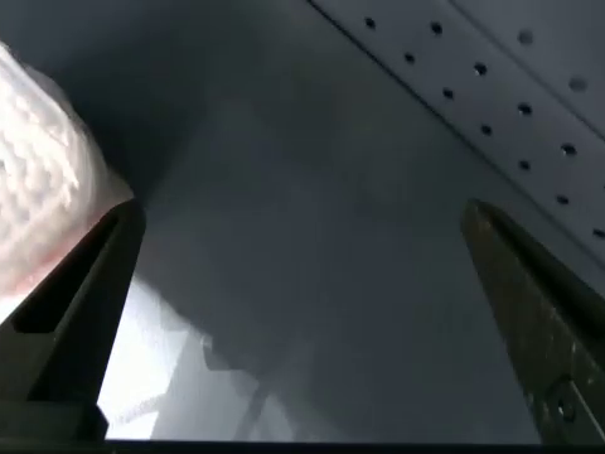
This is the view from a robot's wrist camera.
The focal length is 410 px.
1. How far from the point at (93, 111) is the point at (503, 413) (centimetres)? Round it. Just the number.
24
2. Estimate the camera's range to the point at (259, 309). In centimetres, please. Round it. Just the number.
19
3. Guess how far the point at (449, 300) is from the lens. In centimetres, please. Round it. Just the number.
21
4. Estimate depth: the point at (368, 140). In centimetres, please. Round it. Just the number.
21
